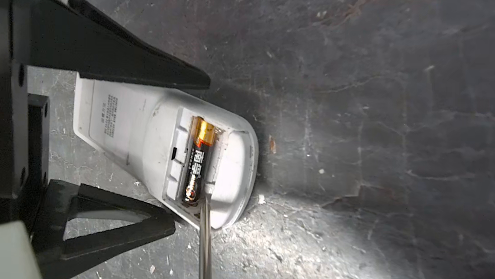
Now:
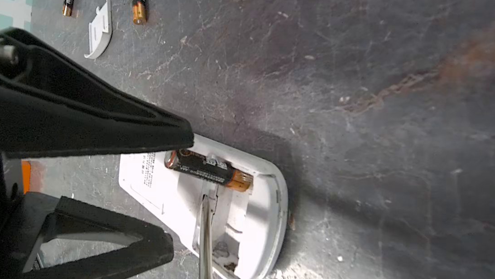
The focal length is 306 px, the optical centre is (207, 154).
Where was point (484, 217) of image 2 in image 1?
[454, 106]
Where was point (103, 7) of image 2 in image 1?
out of view
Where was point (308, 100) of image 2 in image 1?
[284, 21]
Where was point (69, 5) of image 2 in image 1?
out of view
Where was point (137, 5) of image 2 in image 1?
out of view
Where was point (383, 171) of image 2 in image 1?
[361, 79]
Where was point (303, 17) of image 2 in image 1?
out of view
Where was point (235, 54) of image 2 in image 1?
out of view
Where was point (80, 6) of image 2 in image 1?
out of view
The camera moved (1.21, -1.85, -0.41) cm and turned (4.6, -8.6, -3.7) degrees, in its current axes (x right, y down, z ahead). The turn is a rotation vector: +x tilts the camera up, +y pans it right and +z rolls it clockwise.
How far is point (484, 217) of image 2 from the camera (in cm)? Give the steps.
In image 1: (454, 106)
Lens distortion: small
Corrected for the turn = (454, 106) rotated by (-4.6, 8.6, 3.7) degrees = (541, 145)
Parallax in y = 145 - 217 = -72 px
Pixels from centre = 145 - 154 = -9 px
Depth = (focal length · move down - pixels from centre · move ahead) / parallax = (306 · (-1.85) - (-9) · (-0.41)) / (-72) = (-566.1 - 3.69) / (-72) = -569.79 / (-72) = 7.9 cm
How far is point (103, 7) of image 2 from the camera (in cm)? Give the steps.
In image 1: out of view, so can't triangulate
Depth by eye ≈ 30.1 cm
